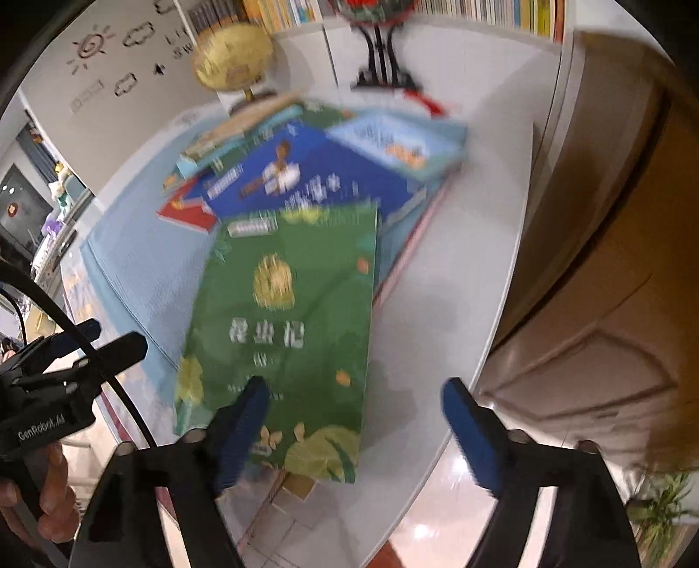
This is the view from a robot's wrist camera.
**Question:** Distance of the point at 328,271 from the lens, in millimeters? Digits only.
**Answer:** 217

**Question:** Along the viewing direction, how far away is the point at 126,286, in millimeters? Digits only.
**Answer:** 288

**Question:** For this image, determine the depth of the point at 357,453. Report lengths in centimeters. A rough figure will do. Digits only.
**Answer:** 16

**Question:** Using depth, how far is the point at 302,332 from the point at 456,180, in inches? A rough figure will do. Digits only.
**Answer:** 10

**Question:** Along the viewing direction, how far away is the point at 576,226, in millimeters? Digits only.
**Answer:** 195

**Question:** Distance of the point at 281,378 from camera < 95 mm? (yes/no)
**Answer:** no

